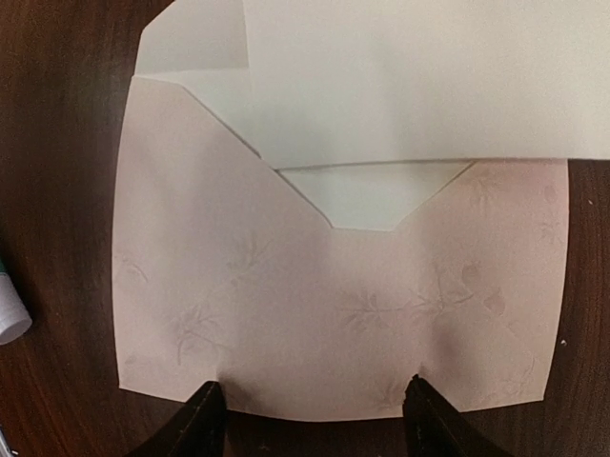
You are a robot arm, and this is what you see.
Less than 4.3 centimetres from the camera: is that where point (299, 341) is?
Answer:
No
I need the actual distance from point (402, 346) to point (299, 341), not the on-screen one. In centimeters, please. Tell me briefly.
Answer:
Between point (402, 346) and point (299, 341), the distance is 3.2 centimetres.
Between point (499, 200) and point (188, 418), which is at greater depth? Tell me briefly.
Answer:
Measured from the camera, the farther of point (499, 200) and point (188, 418) is point (499, 200).
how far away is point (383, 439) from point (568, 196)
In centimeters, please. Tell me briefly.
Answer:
The straight-line distance between point (568, 196) and point (383, 439) is 11.1 centimetres.
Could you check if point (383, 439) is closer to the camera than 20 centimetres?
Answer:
Yes
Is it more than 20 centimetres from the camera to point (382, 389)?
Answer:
No
